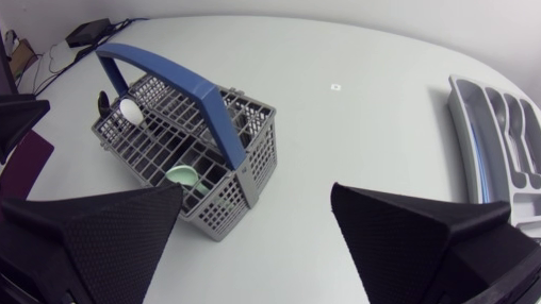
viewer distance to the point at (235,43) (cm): 54.9
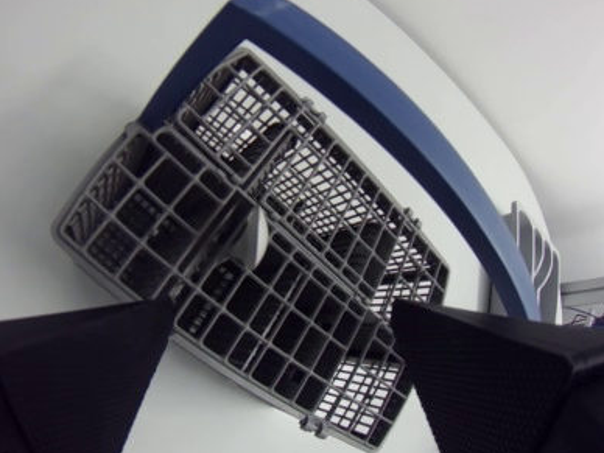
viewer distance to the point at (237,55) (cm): 18.1
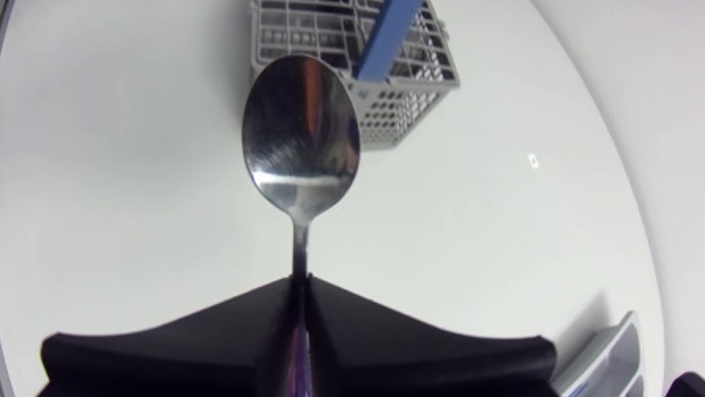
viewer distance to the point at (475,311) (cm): 33.0
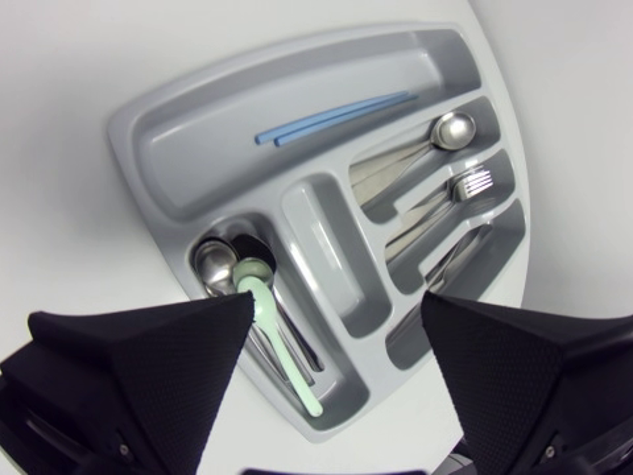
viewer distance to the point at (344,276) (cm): 23.9
